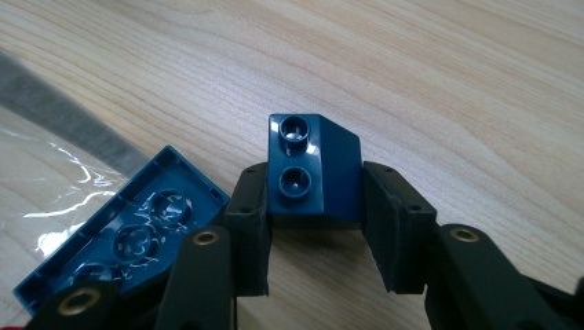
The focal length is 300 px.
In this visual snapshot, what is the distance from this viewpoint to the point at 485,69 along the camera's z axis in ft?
0.432

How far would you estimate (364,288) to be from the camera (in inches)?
4.01

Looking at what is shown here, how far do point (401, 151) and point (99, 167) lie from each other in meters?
0.120

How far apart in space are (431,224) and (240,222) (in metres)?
0.043

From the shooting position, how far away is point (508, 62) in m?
0.133

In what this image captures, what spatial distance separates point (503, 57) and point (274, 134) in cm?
12.1

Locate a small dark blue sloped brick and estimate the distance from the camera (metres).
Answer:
(313,171), 0.077 metres

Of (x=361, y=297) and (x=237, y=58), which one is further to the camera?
(x=237, y=58)

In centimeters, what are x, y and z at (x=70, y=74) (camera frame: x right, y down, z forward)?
(-10.0, -4.1, 13.4)

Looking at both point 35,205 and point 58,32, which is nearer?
point 35,205

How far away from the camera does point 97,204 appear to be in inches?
4.46

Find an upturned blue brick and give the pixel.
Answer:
[124, 233]

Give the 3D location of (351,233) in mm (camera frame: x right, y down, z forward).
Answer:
(22, 25, 108)

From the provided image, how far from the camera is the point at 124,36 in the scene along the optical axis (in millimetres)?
142

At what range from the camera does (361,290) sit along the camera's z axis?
0.333ft

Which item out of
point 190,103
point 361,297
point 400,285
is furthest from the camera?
point 190,103

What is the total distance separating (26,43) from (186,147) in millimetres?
99

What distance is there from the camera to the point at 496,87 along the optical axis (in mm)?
128

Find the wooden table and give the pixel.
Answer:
[446,83]

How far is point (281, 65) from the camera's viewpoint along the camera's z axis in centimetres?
13.4
